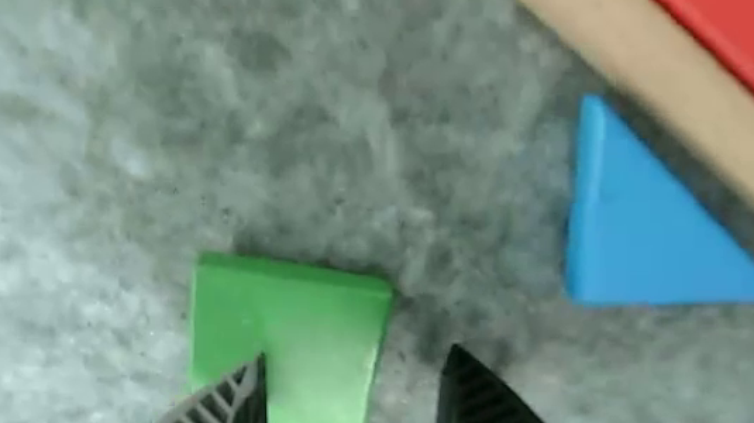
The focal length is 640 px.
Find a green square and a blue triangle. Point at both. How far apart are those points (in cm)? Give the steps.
Green square: at (314, 320), depth ≈ 11.7 cm
Blue triangle: at (644, 243), depth ≈ 10.6 cm
Gap across the image ≈ 5.6 cm
Depth gap = 11.7 − 10.6 = 1.1 cm
Straight-line distance = √(gap across the image² + depth gap²) = √(5.6² + 1.1²) = 5.7 cm
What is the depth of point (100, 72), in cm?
10.6
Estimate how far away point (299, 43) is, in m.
0.10
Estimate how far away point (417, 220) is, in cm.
11.5
